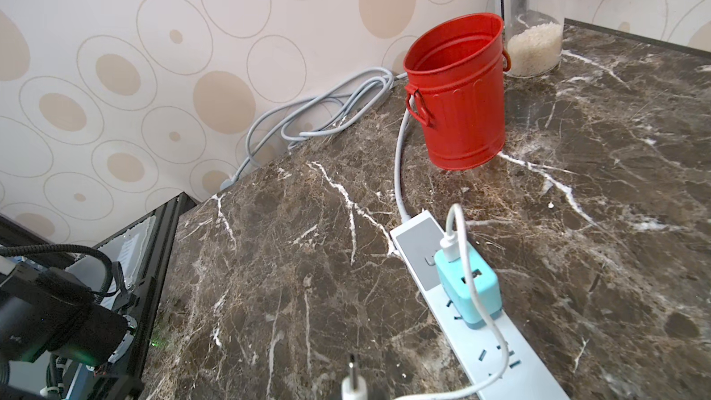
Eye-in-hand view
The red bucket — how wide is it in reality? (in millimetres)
Roughly 94 millimetres.
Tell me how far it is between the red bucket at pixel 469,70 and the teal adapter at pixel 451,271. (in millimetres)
Roughly 184 millimetres.
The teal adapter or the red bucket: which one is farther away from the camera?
The red bucket.
